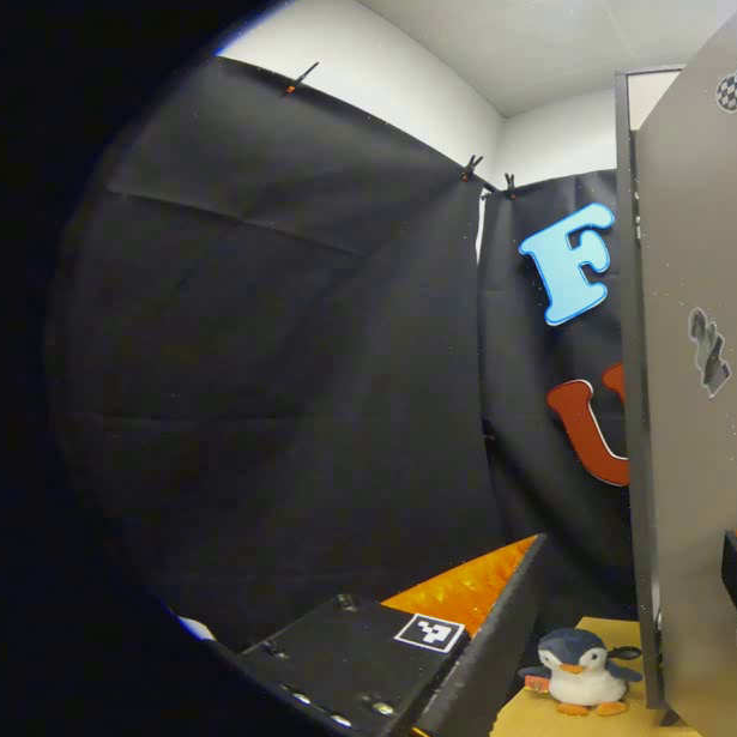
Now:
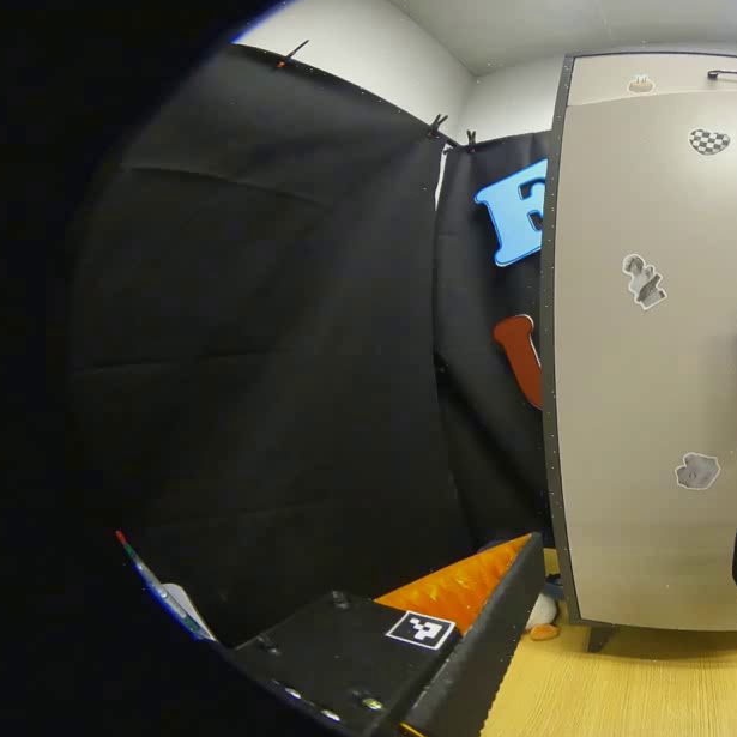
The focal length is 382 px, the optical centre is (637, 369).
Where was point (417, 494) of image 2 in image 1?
hidden
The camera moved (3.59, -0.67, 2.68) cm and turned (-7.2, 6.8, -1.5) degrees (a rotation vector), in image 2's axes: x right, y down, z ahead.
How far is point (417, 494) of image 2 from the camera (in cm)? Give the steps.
Same point in image 1: hidden, so can't triangulate
Depth ~ 83.8 cm
